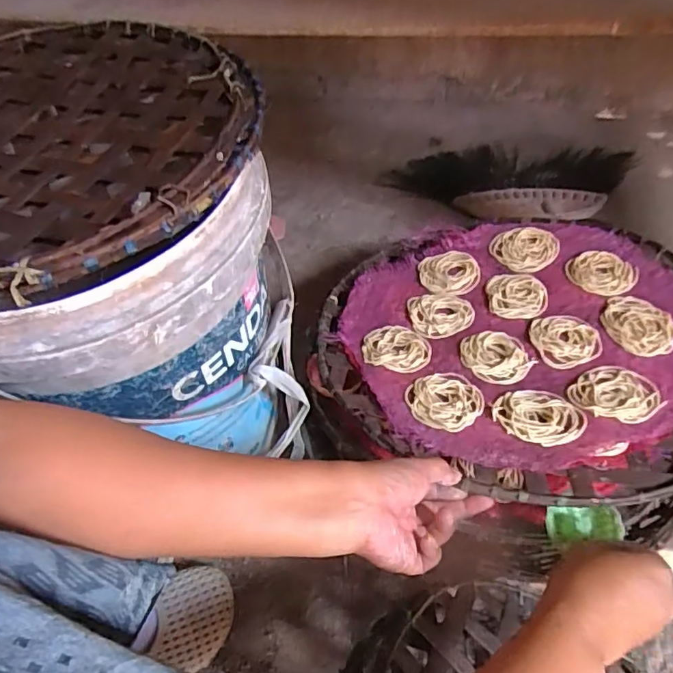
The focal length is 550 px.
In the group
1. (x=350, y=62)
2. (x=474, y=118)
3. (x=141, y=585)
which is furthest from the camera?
(x=474, y=118)

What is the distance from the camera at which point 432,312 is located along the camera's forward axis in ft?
1.977

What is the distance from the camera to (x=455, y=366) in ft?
1.773

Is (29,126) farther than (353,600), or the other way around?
(353,600)

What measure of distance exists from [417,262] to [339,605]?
407mm

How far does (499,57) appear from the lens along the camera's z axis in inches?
40.20

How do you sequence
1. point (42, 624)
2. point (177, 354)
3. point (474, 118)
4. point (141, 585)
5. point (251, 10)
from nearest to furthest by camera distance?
point (42, 624)
point (141, 585)
point (177, 354)
point (251, 10)
point (474, 118)

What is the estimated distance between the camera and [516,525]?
49.3cm

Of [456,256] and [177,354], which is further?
[456,256]

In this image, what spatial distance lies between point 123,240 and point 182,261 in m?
0.039

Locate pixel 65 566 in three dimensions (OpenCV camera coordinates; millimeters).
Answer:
(-132, 112, 254)

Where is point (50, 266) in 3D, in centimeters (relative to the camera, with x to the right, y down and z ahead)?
(-16.1, -3.8, 30.5)

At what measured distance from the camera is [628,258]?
64.2 cm

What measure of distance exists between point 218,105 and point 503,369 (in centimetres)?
34.2

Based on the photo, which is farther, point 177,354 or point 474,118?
point 474,118

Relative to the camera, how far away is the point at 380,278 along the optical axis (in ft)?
2.144

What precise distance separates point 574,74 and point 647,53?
111mm

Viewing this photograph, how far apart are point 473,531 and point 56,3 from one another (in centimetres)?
75.0

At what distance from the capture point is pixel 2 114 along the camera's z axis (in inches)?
17.41

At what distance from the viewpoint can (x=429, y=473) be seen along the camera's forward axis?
15.68 inches

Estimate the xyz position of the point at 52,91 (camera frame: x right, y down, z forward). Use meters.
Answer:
(-0.235, -0.201, 0.460)

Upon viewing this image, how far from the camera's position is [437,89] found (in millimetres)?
1102

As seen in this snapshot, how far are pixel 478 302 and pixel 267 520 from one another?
386 millimetres
